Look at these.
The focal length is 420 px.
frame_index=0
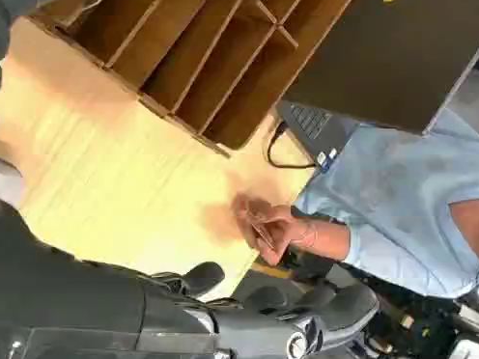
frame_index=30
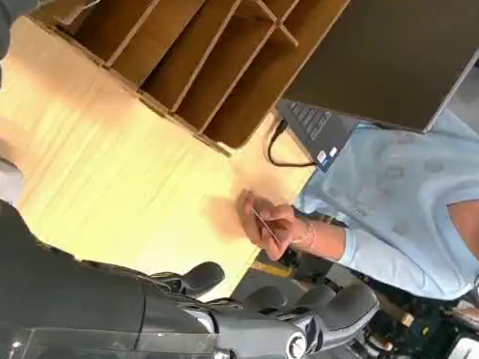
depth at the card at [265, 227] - 62.0 cm
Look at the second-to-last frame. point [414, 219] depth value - 91.0 cm
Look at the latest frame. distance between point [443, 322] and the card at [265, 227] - 165.8 cm
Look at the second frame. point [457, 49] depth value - 33.4 cm
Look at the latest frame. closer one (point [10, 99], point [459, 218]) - point [10, 99]
